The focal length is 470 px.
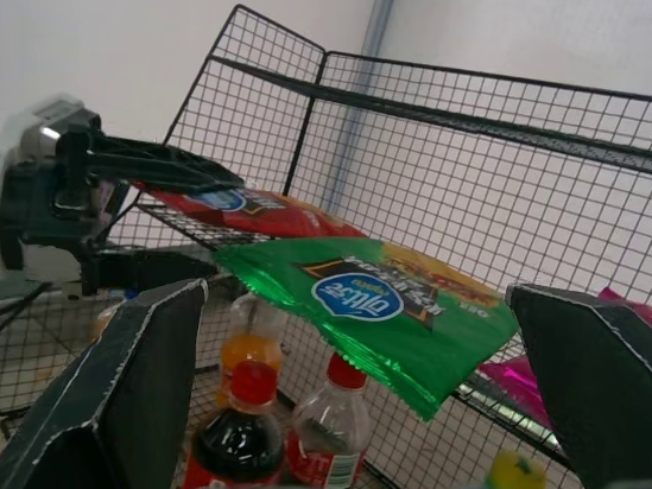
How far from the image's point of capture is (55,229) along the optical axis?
0.19 m

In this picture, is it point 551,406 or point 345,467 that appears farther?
point 345,467

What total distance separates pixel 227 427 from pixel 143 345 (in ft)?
0.82

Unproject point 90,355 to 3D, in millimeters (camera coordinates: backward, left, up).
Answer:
(-67, 34, -16)

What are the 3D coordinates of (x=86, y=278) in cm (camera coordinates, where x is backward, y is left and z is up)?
(-20.7, 10.7, -1.5)

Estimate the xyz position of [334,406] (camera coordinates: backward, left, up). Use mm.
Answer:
(-342, -6, -119)

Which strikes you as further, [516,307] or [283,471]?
[283,471]

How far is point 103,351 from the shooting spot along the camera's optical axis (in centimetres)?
6.7

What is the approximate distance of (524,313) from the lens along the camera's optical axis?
0.320 ft

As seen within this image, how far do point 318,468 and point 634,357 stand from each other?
31.4 cm

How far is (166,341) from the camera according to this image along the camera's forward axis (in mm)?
79

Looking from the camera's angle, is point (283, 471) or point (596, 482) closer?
point (596, 482)

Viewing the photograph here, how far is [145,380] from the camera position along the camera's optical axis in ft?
0.23

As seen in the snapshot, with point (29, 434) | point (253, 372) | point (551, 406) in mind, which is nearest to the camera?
point (29, 434)

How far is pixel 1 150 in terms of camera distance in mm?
192

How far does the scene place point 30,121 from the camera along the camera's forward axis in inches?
8.07

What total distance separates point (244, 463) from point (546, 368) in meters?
0.25

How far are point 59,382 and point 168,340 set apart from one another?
0.02m

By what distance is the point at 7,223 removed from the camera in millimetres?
191

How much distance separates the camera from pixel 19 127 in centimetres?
20.1

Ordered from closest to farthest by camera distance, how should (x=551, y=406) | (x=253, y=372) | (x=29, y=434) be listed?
(x=29, y=434) < (x=551, y=406) < (x=253, y=372)

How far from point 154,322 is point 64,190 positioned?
157 mm

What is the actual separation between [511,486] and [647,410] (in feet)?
0.88
